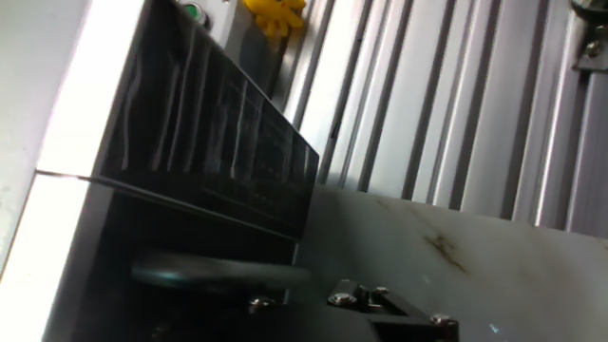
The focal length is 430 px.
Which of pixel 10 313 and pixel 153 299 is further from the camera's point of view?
pixel 153 299

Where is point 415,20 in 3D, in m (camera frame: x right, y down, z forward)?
(0.107, -0.144, 0.422)

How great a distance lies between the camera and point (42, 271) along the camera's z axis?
140 mm

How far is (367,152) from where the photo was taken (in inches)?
15.79

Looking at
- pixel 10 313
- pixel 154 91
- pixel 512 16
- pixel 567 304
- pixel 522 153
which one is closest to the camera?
pixel 10 313

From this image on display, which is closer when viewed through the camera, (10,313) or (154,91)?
(10,313)

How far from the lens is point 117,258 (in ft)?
0.523

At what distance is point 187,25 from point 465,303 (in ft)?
0.953

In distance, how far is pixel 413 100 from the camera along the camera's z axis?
1.317 feet

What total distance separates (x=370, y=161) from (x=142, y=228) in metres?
0.260

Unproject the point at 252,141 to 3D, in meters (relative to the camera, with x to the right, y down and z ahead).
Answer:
(-0.033, -0.016, 0.259)

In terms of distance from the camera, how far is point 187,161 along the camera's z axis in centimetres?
19.5

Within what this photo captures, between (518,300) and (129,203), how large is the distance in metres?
0.299

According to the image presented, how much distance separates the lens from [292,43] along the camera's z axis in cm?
45.6

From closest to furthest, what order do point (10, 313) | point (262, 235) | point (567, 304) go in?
1. point (10, 313)
2. point (262, 235)
3. point (567, 304)

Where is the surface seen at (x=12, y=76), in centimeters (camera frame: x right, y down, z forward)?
(-11.6, -3.6, 16.9)

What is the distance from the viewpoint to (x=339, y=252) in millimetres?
380

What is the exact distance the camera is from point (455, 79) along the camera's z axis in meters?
0.396

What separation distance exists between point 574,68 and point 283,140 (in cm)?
25.9

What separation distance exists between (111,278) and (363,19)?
14.38 inches

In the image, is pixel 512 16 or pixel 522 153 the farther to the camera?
pixel 512 16

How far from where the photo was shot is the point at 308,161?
376mm

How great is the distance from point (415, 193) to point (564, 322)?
14.6 centimetres
